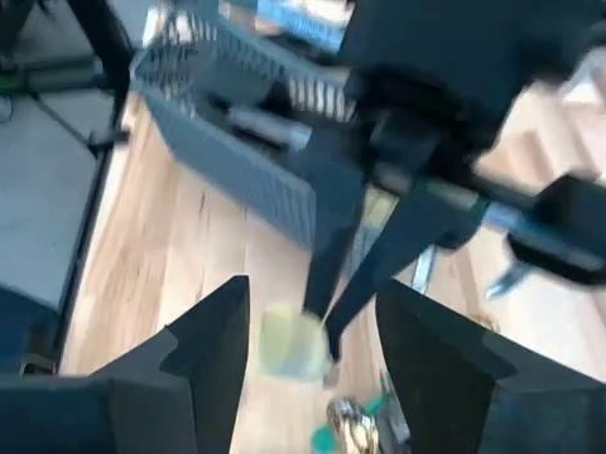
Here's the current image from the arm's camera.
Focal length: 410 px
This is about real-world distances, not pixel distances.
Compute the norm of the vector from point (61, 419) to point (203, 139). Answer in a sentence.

In the real scene, point (61, 419) and point (203, 139) are separated by 0.377 metres, point to point.

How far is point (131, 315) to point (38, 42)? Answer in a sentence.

The estimated distance from point (38, 42) to point (131, 315) is 1.883 metres.

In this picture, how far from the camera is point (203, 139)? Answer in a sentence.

Along the camera's viewing axis, point (203, 139) is 0.388 metres out.

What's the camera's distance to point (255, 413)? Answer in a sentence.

Looking through the camera, point (255, 413) is about 0.363 metres away.

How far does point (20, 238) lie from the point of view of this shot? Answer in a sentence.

From the viewpoint of this photo, point (20, 238) is 1.322 metres away.

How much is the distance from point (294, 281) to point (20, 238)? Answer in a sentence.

The distance separating point (294, 281) and point (20, 238) is roughly 1.304 metres.

